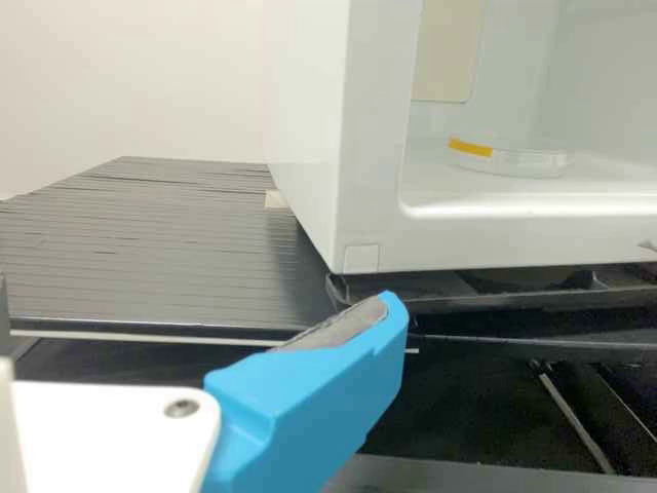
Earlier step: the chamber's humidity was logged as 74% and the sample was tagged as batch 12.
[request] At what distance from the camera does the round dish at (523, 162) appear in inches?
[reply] 12.5
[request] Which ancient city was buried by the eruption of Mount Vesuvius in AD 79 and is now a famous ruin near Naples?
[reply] The city was Pompeii.
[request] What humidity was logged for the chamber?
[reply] The logged humidity was 74%.
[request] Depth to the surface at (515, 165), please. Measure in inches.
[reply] 12.5
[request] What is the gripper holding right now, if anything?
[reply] Nothing visible
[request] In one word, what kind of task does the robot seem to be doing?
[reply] Manipulation
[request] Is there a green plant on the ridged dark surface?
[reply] No, there isn't.
